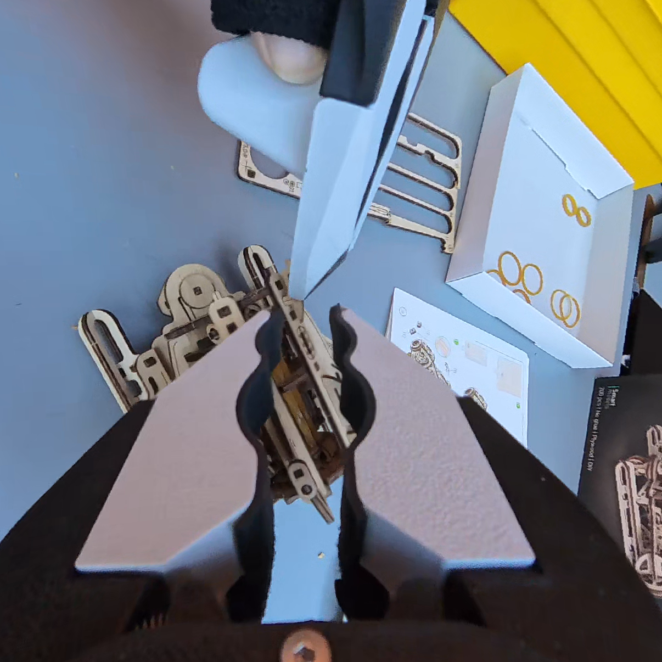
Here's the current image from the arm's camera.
What's the distance to the yellow bin located at (613, 11) from the camera position?
324 mm.
distance from camera to the surface at (535, 480)?
77 mm.
How much more remote from the camera is the model located at (185, 336) than the surface at (188, 458)?
81 mm.
